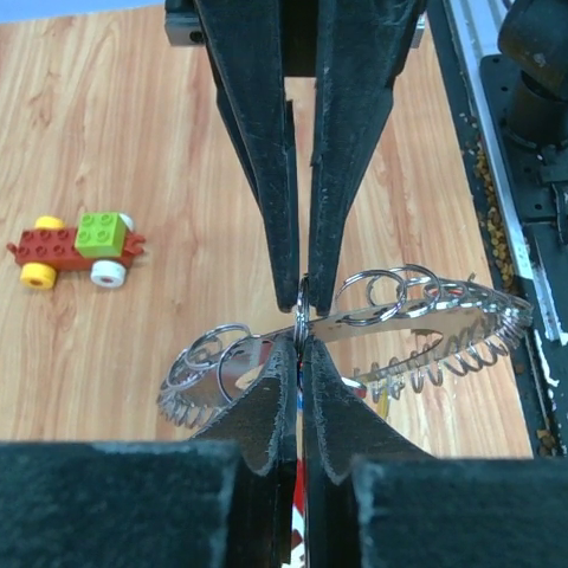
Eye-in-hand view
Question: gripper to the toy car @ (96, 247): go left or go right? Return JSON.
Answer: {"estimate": "left"}

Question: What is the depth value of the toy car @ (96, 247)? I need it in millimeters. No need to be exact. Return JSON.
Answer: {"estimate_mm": 414}

